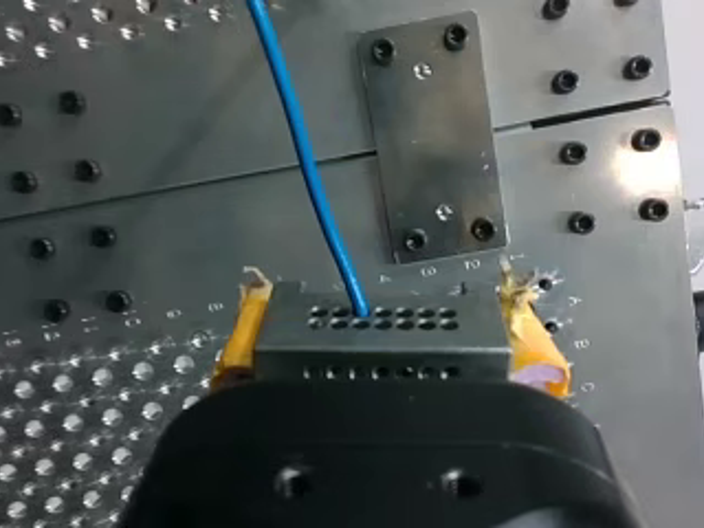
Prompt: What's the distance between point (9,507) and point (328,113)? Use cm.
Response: about 25.2 centimetres

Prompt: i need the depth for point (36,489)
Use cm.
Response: about 33.7 centimetres

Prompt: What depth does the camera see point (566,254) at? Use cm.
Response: about 31.1 centimetres

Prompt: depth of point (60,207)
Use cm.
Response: about 32.3 centimetres

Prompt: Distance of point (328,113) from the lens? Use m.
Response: about 0.317 metres

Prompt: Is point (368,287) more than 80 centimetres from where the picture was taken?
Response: no

